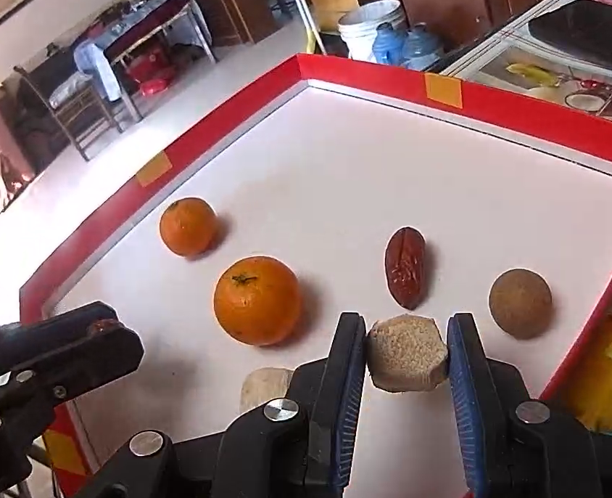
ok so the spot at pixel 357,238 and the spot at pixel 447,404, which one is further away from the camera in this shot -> the spot at pixel 357,238
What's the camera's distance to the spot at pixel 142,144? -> 110.5 inches
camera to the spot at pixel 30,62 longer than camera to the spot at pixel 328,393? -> yes
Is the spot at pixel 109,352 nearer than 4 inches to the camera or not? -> no
